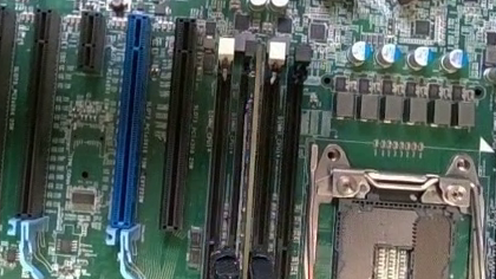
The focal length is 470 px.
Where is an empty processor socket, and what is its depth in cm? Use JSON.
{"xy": [393, 252], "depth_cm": 19.7}
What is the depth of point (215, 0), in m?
0.207
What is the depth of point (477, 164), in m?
0.200
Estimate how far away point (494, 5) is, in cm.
20.4
